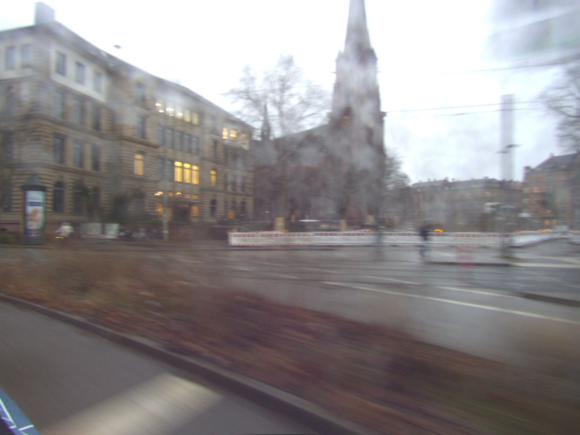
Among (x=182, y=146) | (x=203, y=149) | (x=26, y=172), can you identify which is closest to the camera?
(x=26, y=172)

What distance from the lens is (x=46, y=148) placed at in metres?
28.4

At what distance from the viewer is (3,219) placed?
34.1 m

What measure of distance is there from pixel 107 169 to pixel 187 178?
17.1 m

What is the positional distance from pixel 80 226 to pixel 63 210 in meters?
2.54

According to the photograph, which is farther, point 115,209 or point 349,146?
point 349,146

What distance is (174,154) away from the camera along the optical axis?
164 feet

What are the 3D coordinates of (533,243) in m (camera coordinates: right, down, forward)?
(20.59, 2.17, 30.94)

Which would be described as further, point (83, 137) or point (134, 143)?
point (134, 143)

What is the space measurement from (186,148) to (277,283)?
32.1 metres

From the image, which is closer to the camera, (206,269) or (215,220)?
(206,269)

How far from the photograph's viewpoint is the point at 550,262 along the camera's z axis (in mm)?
14907

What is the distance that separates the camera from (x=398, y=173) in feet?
161

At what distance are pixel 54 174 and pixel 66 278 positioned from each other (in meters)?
32.6

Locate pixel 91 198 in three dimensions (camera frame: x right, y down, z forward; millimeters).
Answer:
(-20199, -1892, 36425)

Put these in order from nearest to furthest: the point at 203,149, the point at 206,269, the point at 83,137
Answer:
the point at 206,269 < the point at 83,137 < the point at 203,149

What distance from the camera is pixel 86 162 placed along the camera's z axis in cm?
3889

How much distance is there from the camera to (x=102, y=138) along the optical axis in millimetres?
40766

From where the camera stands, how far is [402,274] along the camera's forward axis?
453 inches

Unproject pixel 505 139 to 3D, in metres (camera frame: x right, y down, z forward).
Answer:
(9.76, -3.46, 16.56)

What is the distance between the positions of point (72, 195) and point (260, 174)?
19.7 m

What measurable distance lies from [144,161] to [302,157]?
66.1ft

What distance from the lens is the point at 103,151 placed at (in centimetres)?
4123
